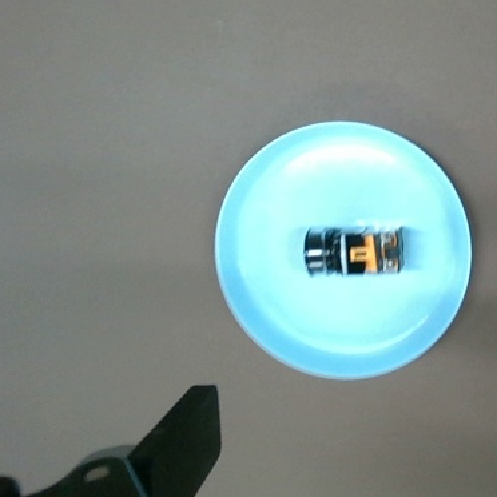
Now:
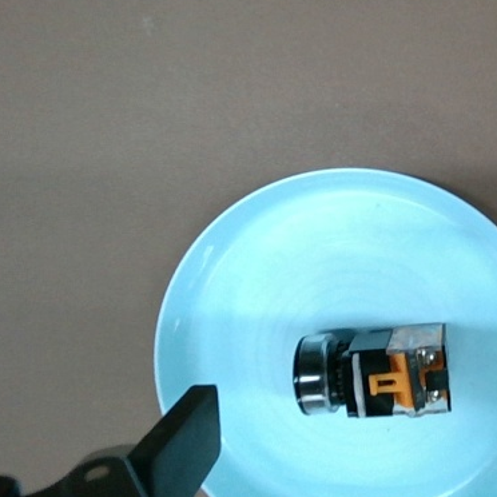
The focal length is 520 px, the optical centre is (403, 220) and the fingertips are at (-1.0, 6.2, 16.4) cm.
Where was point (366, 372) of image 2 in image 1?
[348, 246]
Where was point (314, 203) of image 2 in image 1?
[321, 144]
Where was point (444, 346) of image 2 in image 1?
[398, 235]
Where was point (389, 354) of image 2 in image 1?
[363, 236]
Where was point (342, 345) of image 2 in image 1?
[335, 233]
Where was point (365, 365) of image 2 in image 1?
[348, 241]
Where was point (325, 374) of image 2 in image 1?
[323, 250]
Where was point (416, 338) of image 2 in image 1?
[381, 229]
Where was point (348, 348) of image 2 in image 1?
[338, 233]
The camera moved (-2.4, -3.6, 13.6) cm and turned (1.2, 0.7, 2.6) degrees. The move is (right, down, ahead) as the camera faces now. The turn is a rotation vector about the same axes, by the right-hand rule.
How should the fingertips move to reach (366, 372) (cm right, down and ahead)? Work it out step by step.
Match in image 1: (348, 246)
Lens distortion: small
Corrected for the turn = (348, 246) rotated by (-1.2, -0.7, -2.6) degrees = (343, 260)
Shift in y = 260 - 372 = -112 px
Pixels from centre = 260 - 220 = 40 px
Depth = (focal length · move down - pixels from centre · move ahead) / shift = (520 · (-3.6) - 40 · 13.6) / (-112) = (-1872 - 544) / (-112) = -2416 / (-112) = 21.6 cm
Right of the camera = (x - centre x) · depth / focal length = (366 - 403) · 21.6 / 520 = -1.5 cm
Down from the camera = (y - centre y) · depth / focal length = (372 - 220) · 21.6 / 520 = 6.3 cm
From the fingertips = (right, down, depth) - fingertips = (-1.5, 6.3, 21.6) - (-1.0, 6.2, 16.4) = (-0.5, 0.1, 5.2) cm
Between the fingers? no
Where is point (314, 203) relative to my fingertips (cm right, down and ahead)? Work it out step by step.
Match in image 1: (321, 144)
Lens distortion: small
Corrected for the turn = (321, 144) rotated by (-1.2, -0.7, -2.6) degrees = (312, 159)
Shift in y = 159 - 203 = -44 px
Pixels from centre = 159 - 220 = -61 px
Depth = (focal length · move down - pixels from centre · move ahead) / shift = (520 · (-3.6) - (-61) · 13.6) / (-44) = (-1872 - (-829.6)) / (-44) = -1042.4 / (-44) = 23.7 cm
Right of the camera = (x - centre x) · depth / focal length = (314 - 403) · 23.7 / 520 = -4.1 cm
Down from the camera = (y - centre y) · depth / focal length = (203 - 220) · 23.7 / 520 = -0.8 cm
From the fingertips = (right, down, depth) - fingertips = (-4.1, -0.8, 23.7) - (-1.0, 6.2, 16.4) = (-3.1, -7.0, 7.3) cm
Between the fingers? no
